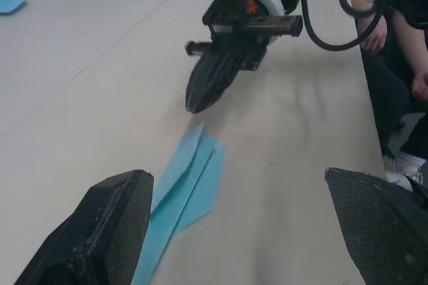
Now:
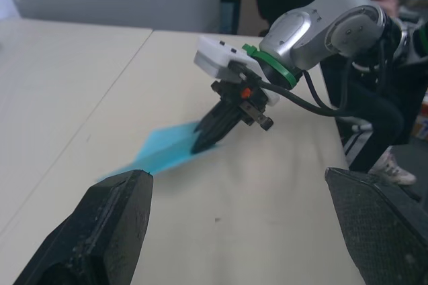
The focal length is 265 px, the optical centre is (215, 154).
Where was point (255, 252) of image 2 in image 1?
[230, 198]
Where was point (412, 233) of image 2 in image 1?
on the gripper
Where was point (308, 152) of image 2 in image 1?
[310, 105]
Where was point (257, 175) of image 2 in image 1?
[247, 125]
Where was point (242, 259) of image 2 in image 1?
[215, 204]
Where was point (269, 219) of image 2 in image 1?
[251, 168]
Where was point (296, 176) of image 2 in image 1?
[291, 128]
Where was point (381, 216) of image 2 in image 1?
on the gripper
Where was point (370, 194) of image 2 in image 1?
on the gripper
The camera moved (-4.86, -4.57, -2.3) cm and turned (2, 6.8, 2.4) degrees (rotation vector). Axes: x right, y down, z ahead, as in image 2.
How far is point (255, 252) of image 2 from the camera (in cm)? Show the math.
In image 1: (230, 198)
Lens distortion: small
Corrected for the turn = (230, 198) rotated by (-2, -6.8, -2.4) degrees = (201, 208)
Shift in x = 201 - 255 = -54 px
Pixels from centre = 201 - 215 = -14 px
Depth = (focal length * move right - pixels from centre * move ahead) / shift = (265 * (-4.86) - (-14) * (-2.3)) / (-54) = (-1287.9 - 32.2) / (-54) = -1320.1 / (-54) = 24.4 cm
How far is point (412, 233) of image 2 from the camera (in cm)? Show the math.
In image 1: it moves with the camera, so can't triangulate
Depth by eye ~ 5.8 cm
